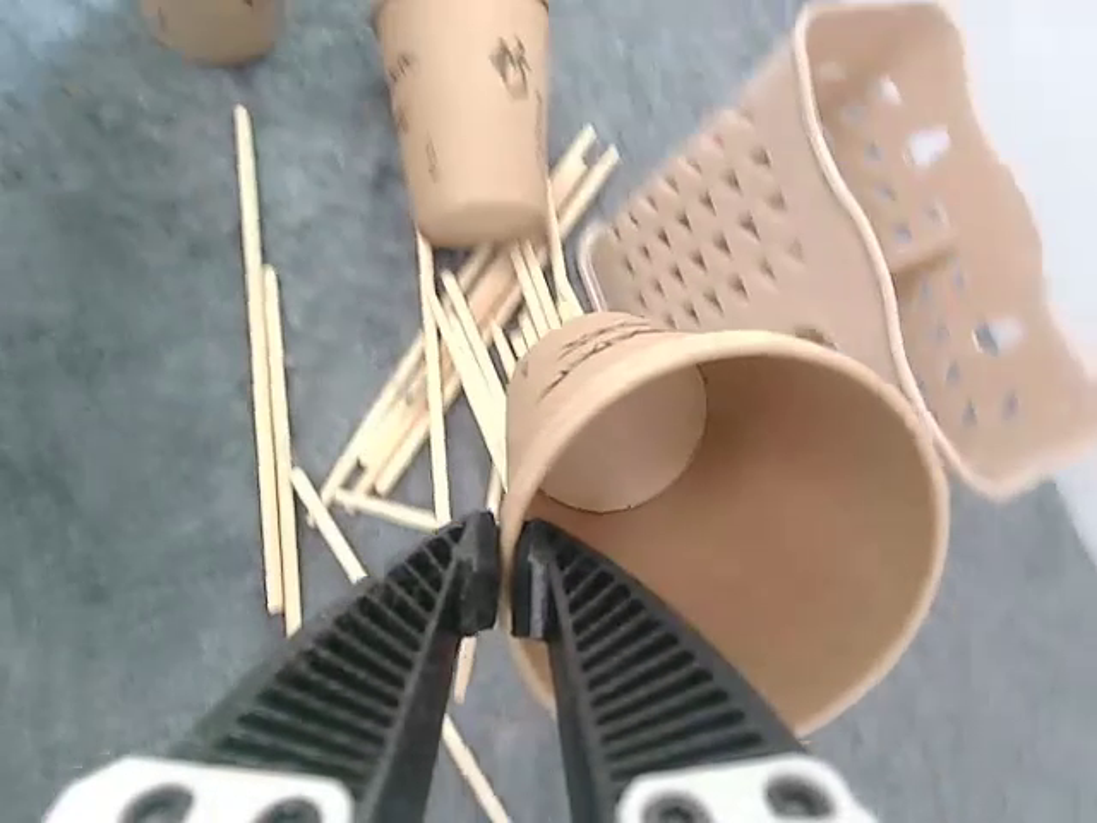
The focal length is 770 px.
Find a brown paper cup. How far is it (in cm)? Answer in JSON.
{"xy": [467, 64], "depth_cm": 28.6}
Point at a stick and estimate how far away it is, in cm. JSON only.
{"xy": [245, 141], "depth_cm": 30.8}
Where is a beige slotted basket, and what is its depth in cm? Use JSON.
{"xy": [844, 210], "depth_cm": 22.0}
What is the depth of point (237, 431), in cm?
29.0
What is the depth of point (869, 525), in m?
0.154
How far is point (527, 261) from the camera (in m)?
0.343
